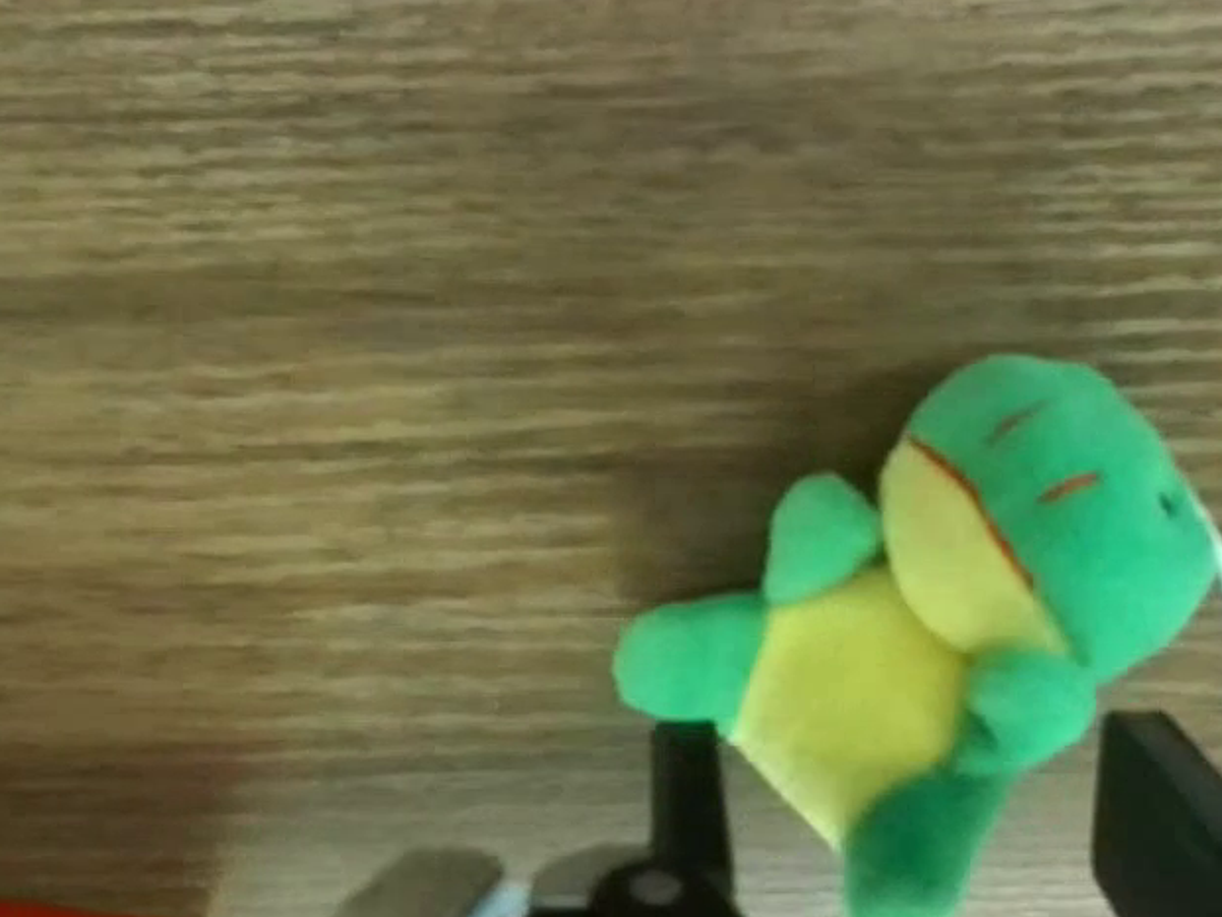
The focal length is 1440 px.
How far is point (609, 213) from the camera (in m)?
0.168
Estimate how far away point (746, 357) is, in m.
0.177
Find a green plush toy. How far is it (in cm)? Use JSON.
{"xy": [900, 673], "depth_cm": 16.1}
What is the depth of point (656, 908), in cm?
12.1
